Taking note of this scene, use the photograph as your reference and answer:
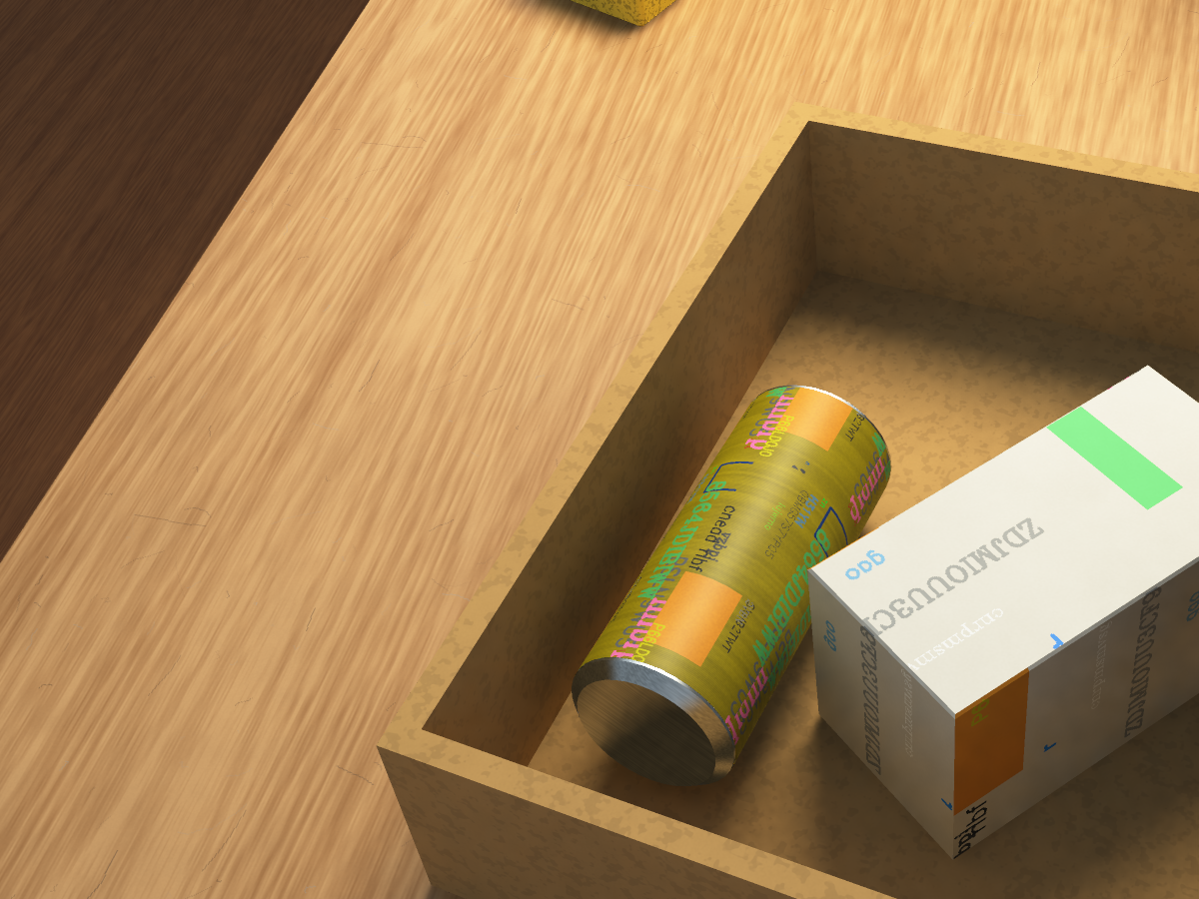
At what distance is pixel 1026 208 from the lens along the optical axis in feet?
2.097

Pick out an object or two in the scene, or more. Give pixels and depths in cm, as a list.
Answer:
- box (1020, 614): 49.3 cm

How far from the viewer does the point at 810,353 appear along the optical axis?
677 millimetres

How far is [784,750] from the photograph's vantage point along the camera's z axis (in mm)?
560

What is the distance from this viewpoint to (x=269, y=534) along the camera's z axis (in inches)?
25.77

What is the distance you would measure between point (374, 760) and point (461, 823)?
84 mm

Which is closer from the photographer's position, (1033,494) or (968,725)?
(968,725)

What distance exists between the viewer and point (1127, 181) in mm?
611

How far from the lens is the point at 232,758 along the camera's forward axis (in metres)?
0.589

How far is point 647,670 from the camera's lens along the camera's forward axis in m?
0.512

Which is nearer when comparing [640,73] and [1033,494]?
[1033,494]

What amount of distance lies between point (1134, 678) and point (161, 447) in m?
0.370

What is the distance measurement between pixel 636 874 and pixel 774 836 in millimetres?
76

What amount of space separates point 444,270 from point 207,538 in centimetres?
15.7

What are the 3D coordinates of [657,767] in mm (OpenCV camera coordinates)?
(17, 94, 538)

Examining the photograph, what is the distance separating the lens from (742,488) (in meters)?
0.560

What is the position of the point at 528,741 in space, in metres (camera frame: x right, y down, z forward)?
(-0.022, 0.091, 0.564)

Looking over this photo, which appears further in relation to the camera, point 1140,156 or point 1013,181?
point 1140,156
